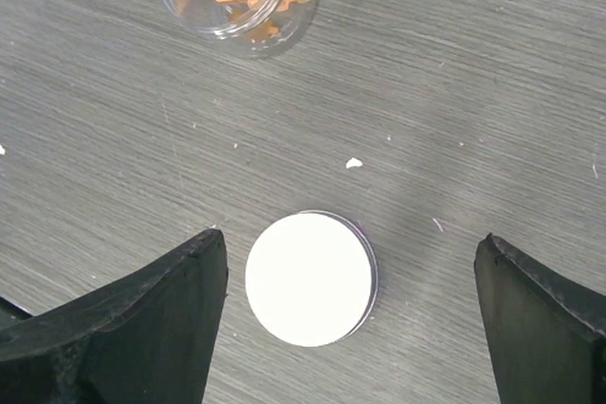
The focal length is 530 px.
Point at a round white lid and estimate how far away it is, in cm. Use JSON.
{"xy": [310, 286], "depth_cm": 32.5}
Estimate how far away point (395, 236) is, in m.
0.33
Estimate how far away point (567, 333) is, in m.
0.08
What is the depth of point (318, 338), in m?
0.32
